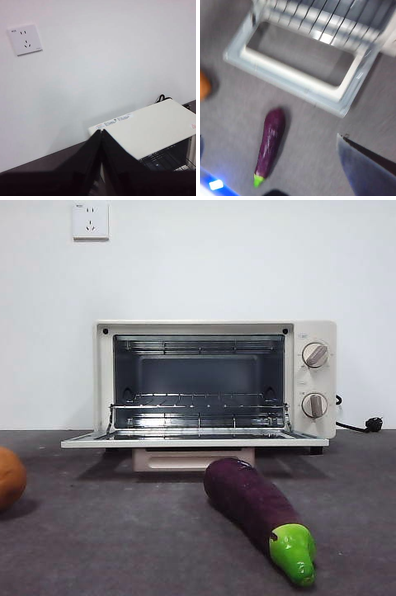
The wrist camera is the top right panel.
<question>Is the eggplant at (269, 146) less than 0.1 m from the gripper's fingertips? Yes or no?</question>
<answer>no</answer>
